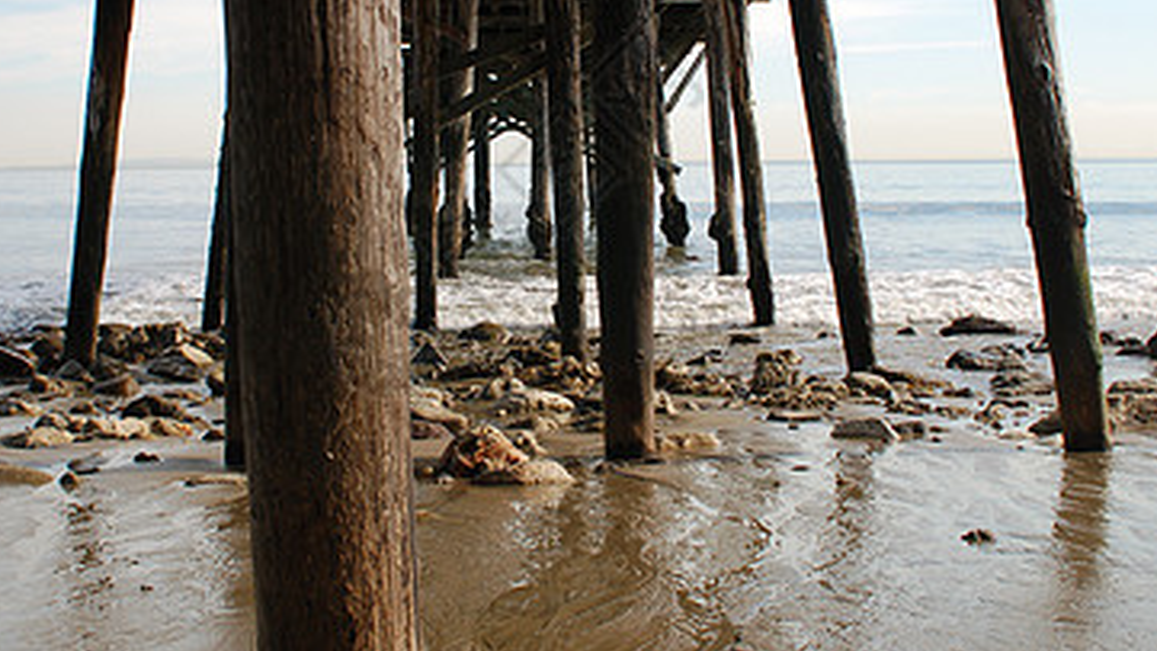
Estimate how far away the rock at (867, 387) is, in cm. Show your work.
Endpoints: (843, 381), (895, 392)
Real size: about 29.0 cm
Size in the image = sqrt((895 - 843)^2 + (392 - 381)^2) = 53 px
Focal length: about 1190 px
Depth = focal length * real size / size in the image = 1190 * 29.0 / 53 = 651.1 cm
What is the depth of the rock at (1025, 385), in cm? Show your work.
Endpoints: (989, 383), (1052, 383)
Real size: about 37.1 cm
Size in the image = 1052 - 989 = 63 px
Depth = focal length * real size / size in the image = 1190 * 37.1 / 63 = 700.8 cm
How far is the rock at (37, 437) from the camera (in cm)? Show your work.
Endpoints: (1, 441), (73, 435)
Real size: about 32.8 cm
Size in the image = sqrt((73 - 1)^2 + (441 - 435)^2) = 72 px
Depth = focal length * real size / size in the image = 1190 * 32.8 / 72 = 542.1 cm
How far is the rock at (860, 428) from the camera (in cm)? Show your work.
Endpoints: (830, 430), (898, 434)
Real size: about 30.4 cm
Size in the image = sqrt((898 - 830)^2 + (434 - 430)^2) = 68 px
Depth = focal length * real size / size in the image = 1190 * 30.4 / 68 = 532.0 cm
